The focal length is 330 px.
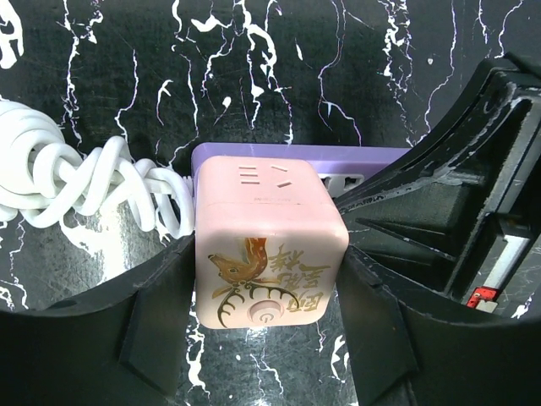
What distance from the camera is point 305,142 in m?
0.227

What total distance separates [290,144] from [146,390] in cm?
17.2

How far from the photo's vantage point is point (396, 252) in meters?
0.170

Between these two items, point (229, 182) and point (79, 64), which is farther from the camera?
point (79, 64)

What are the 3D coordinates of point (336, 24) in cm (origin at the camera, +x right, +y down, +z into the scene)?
(4.4, -12.4, 22.3)

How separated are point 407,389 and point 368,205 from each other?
0.098 metres

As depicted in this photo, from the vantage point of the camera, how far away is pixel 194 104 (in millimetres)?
207

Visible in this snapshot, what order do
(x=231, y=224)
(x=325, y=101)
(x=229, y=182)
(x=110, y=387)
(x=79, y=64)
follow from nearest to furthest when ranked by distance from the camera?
(x=110, y=387)
(x=231, y=224)
(x=229, y=182)
(x=79, y=64)
(x=325, y=101)

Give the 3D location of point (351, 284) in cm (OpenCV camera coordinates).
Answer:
(2.9, 2.8, 11.8)

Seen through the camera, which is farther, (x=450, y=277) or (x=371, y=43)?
(x=371, y=43)

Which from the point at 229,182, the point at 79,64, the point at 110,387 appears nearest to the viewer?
the point at 110,387

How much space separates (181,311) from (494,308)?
0.131 metres

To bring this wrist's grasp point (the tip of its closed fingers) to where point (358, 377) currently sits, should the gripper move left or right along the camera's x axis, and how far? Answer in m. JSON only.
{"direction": "right", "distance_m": 0.031}

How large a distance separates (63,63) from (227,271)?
0.163m

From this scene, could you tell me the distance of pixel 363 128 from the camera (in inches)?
9.31

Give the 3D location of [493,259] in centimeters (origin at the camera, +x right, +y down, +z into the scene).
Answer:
(8.7, 2.1, 12.9)

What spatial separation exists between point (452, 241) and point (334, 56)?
0.146 meters

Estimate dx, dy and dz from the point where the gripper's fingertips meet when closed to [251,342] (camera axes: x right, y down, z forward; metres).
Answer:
(-0.013, 0.078, 0.085)

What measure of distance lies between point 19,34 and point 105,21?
0.045 meters

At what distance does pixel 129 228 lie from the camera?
0.676 feet

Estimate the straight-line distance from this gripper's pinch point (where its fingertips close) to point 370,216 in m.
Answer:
0.055

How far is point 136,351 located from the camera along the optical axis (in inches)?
3.09

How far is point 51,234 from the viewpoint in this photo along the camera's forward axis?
19.6cm

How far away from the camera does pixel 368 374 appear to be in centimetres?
9.8

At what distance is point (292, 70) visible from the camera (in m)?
0.220

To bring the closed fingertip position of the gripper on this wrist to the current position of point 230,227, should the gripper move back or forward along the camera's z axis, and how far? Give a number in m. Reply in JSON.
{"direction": "back", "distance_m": 0.039}

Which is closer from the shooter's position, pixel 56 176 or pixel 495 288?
pixel 495 288
